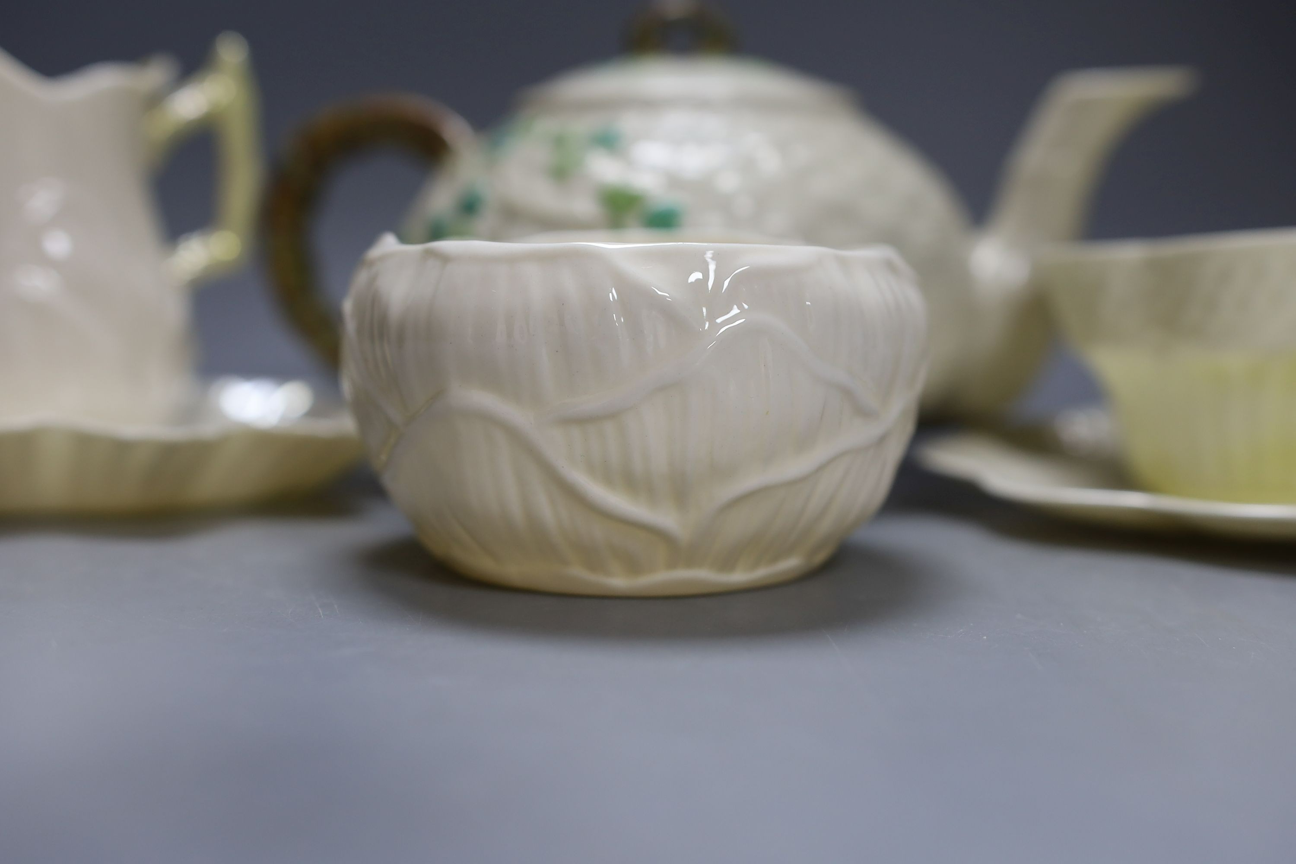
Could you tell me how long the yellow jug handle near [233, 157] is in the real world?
About 5.5cm
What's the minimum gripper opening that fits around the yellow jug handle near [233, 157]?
About 2.5cm
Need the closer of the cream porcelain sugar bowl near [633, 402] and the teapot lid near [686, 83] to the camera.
The cream porcelain sugar bowl
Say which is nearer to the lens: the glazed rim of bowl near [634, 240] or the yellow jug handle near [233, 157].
The glazed rim of bowl
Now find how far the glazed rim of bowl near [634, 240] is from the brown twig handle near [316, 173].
About 13.1cm
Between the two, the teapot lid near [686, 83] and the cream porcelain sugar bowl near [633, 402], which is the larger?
The cream porcelain sugar bowl
